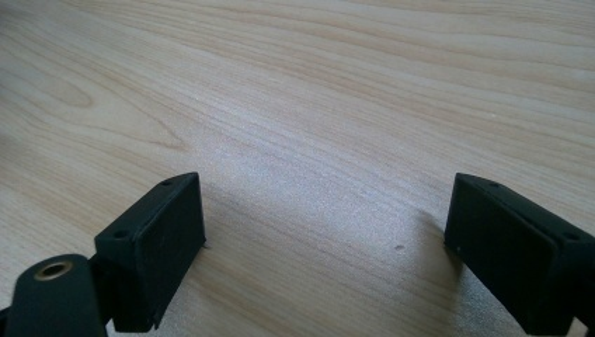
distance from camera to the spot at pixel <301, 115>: 12.5 cm.
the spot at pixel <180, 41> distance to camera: 14.7 cm.
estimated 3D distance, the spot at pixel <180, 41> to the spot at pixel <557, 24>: 18.8 cm.
